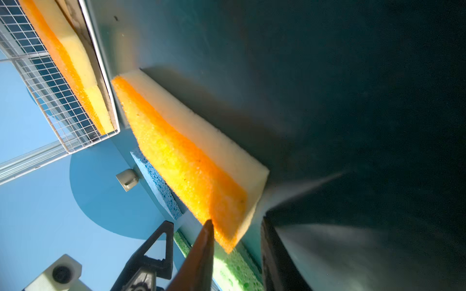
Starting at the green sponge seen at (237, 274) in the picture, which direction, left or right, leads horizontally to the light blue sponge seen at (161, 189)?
left
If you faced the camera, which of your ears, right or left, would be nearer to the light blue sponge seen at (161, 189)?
right
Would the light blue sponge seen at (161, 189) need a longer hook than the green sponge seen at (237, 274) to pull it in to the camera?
yes
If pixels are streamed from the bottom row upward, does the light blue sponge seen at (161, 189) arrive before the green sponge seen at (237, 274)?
no
